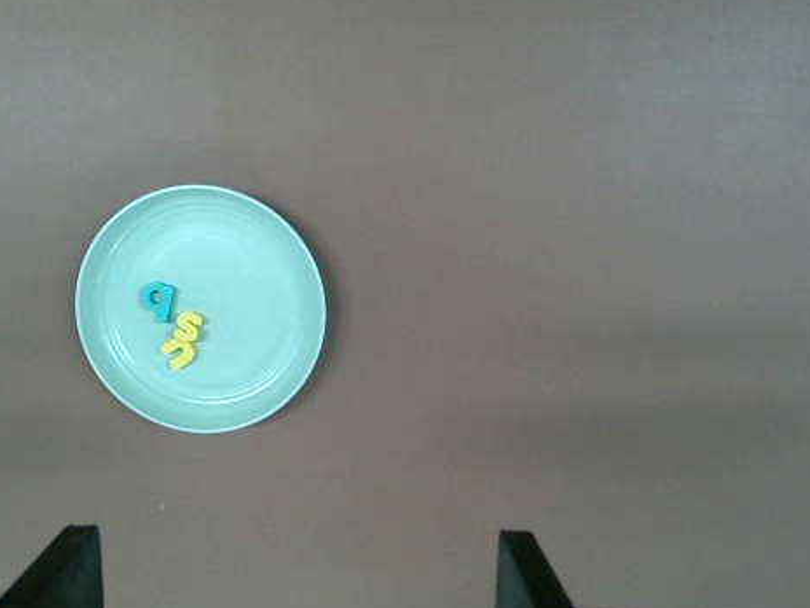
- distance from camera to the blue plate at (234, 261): 54.4 centimetres
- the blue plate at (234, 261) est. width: 19.8 centimetres
